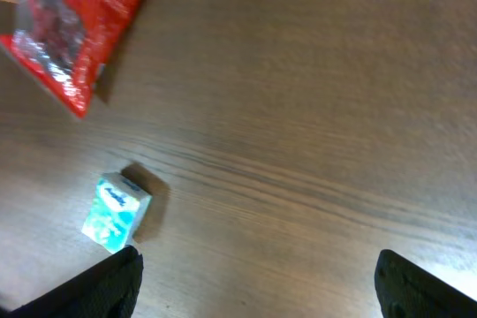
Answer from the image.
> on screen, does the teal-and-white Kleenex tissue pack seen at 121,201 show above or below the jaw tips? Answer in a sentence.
In the camera image, the teal-and-white Kleenex tissue pack seen at 121,201 is above the jaw tips.
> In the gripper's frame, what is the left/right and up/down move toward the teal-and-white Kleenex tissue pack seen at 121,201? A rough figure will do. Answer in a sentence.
Move the gripper 138 mm to the left and 89 mm down.
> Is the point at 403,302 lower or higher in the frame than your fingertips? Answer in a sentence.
The point at 403,302 is lower in the frame.
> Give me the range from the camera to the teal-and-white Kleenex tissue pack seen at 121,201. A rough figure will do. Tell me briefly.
Close to 288 mm.
